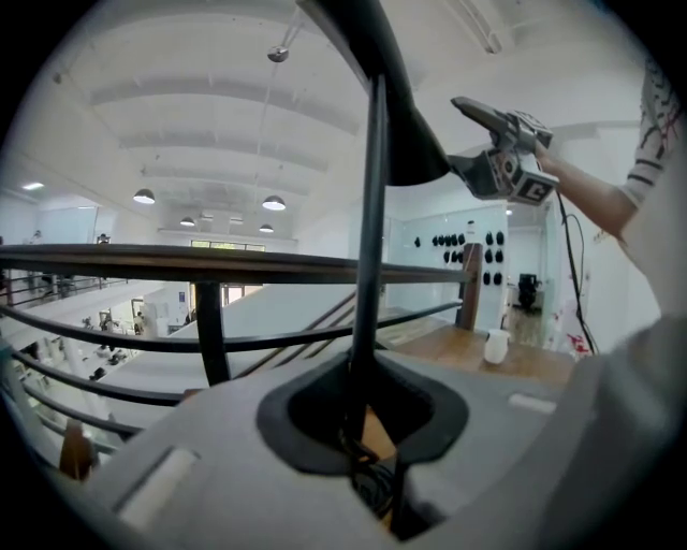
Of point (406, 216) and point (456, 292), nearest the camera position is point (456, 292).
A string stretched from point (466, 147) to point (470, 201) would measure 2.03 m.
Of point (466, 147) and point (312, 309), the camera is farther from point (312, 309).
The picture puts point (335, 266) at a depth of 0.46 m.
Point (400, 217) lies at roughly 4.38 m from the camera.
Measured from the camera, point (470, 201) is 2.73 m away.
